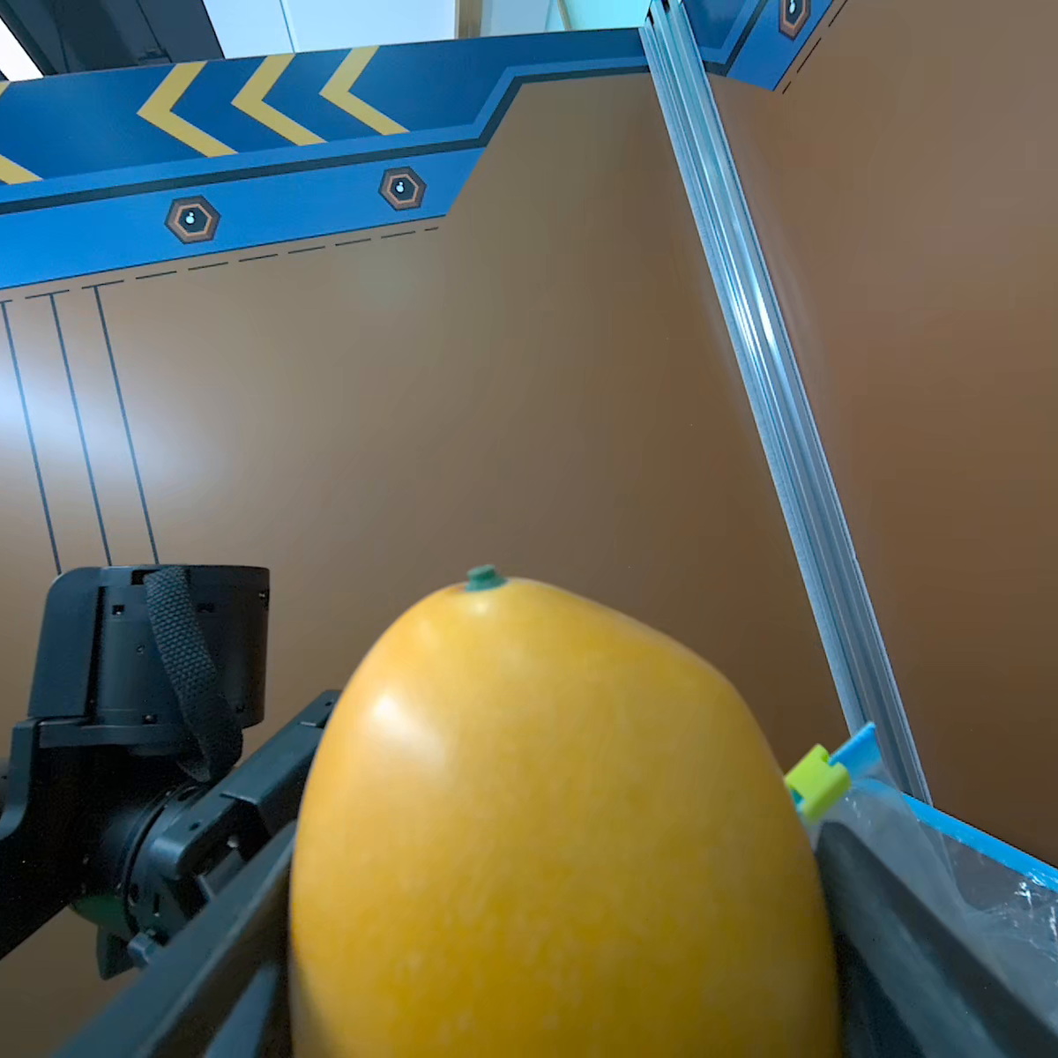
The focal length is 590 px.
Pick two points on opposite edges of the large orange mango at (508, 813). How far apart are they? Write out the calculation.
Physical span ≈ 6.5 cm
Edges: (301, 813), (795, 813)
Apparent span = 795 - 301 = 494 px
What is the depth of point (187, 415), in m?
0.534
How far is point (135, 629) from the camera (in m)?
0.214
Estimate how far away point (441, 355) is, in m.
0.595
